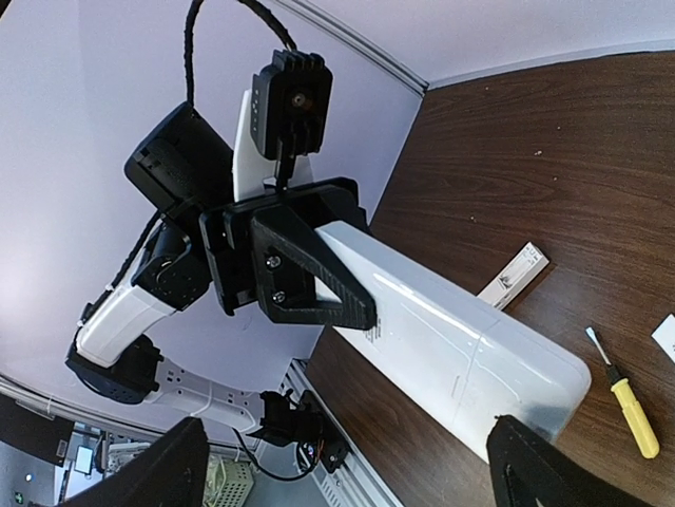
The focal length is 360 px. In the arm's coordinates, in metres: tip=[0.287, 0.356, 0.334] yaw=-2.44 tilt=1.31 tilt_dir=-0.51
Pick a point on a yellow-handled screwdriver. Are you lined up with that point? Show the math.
Yellow-handled screwdriver: at (634, 412)
Spot straight below the gripper: (465, 449)
Offset right in the picture ≈ 0.022 m
Offset up in the picture ≈ 0.017 m
Picture right, in the arm's axes = (cos(yaw), sin(yaw)) = (cos(-2.44), sin(-2.44)) = (-0.764, -0.645)
Picture up, in the arm's axes = (-sin(yaw), cos(yaw)) = (0.645, -0.764)
Move = offset right · picture right + offset up · picture up = 0.022 · (-0.764, -0.645) + 0.017 · (0.645, -0.764) = (-0.006, -0.027) m
New position = tip + move = (0.287, 0.356) + (-0.006, -0.027) = (0.281, 0.329) m
Distance to move = √((-0.006)² + (-0.027)²) = 0.028 m
Lined up (within 0.02 m)? 0.028 ≥ 0.02, so no
